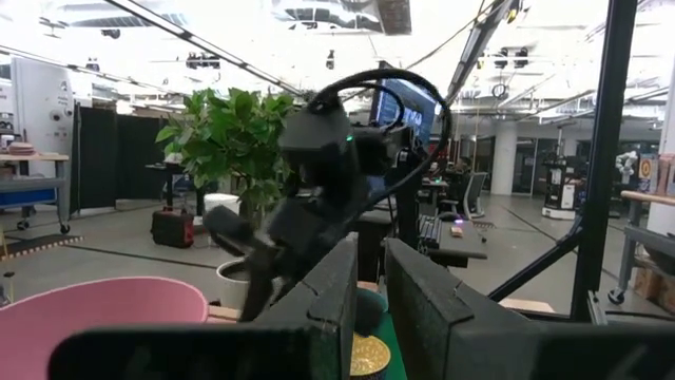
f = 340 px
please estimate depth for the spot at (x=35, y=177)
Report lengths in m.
Approx. 3.740 m.

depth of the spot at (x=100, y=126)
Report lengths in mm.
Approx. 4766 mm.

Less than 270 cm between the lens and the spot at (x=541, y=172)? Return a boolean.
False

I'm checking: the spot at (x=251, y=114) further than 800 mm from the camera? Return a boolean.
False

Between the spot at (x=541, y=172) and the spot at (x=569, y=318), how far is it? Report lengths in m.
Approx. 5.155 m.

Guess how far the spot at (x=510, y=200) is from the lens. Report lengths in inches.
Approx. 210.9 in.

